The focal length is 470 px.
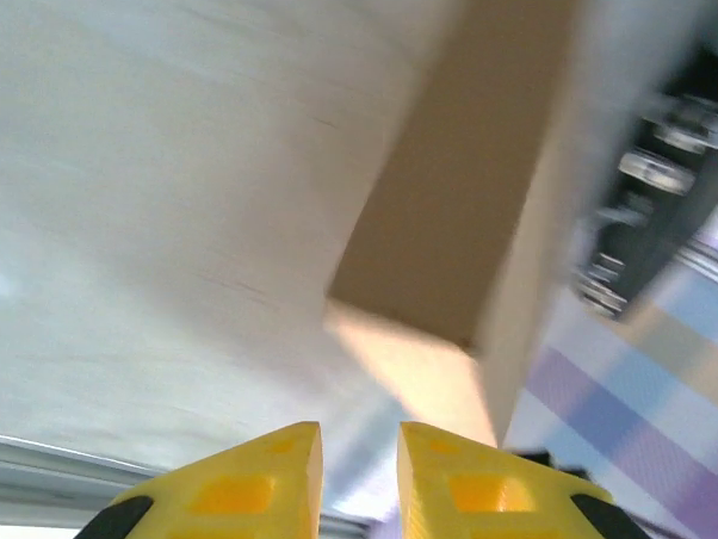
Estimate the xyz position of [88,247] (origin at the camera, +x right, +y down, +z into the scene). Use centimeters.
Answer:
(-7.7, -0.6, 13.3)

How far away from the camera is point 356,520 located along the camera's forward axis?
0.566 metres

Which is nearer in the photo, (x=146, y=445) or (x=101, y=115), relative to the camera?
(x=101, y=115)

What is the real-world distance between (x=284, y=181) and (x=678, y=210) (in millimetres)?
365

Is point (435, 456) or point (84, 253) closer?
point (435, 456)

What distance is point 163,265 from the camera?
154 millimetres

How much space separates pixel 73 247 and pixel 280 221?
70mm

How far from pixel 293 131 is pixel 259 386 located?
13.7cm

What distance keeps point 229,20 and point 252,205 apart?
6.0cm

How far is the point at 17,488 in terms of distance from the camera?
0.169 metres

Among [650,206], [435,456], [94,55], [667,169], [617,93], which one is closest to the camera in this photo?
[435,456]

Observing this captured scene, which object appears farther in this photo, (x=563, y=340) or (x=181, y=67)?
(x=563, y=340)

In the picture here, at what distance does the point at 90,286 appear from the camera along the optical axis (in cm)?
14.1

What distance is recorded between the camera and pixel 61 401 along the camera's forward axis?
15.9cm

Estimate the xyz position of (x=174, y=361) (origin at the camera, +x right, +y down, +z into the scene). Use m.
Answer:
(-0.073, 0.037, 0.185)

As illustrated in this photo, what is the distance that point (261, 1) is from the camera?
124 mm

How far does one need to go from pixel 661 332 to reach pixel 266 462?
888 millimetres

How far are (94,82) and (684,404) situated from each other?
87.4cm

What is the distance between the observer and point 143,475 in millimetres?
217

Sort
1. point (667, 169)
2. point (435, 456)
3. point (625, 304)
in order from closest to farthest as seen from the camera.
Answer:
point (435, 456) < point (667, 169) < point (625, 304)

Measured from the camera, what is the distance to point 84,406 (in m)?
0.168

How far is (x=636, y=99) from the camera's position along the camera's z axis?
13.57 inches

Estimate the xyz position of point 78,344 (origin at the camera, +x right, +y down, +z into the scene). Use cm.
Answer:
(-9.1, 2.4, 15.0)
